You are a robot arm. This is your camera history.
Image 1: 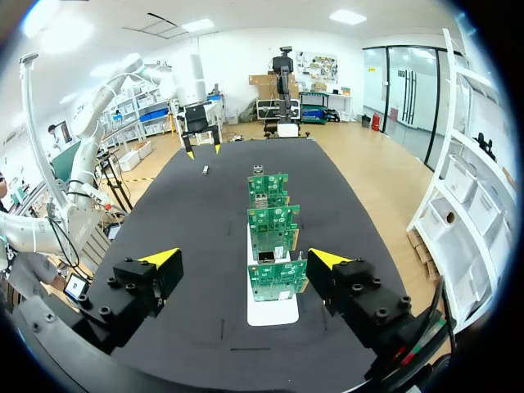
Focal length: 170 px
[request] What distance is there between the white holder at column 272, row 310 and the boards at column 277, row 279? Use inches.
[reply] Between the white holder at column 272, row 310 and the boards at column 277, row 279, the distance is 4.0 inches.
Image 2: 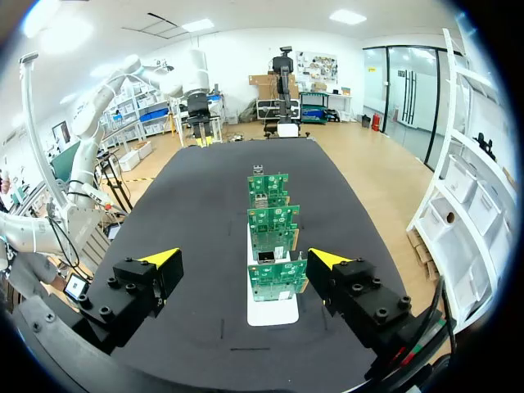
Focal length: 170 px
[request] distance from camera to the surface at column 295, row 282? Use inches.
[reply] Along the camera's viewing axis, the surface at column 295, row 282 is 7.1 inches out.
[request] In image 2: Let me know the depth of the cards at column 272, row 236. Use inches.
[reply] The range from the camera to the cards at column 272, row 236 is 9.6 inches.
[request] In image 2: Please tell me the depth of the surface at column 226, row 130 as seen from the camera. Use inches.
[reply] The z-distance from the camera to the surface at column 226, row 130 is 138.3 inches.
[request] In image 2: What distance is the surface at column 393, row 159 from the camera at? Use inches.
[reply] The depth of the surface at column 393, row 159 is 81.2 inches.
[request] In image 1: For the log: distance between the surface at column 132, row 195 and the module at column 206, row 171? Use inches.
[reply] Taking depth into account, the surface at column 132, row 195 and the module at column 206, row 171 are 78.9 inches apart.
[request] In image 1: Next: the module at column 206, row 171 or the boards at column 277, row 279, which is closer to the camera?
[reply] Comparing the module at column 206, row 171 with the boards at column 277, row 279, the nearer to the camera is the boards.
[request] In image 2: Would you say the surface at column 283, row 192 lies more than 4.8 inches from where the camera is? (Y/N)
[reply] Y
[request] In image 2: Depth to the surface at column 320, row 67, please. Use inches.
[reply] The range from the camera to the surface at column 320, row 67 is 125.7 inches.
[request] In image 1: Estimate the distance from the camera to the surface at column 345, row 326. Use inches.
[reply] The surface at column 345, row 326 has a depth from the camera of 7.0 inches.
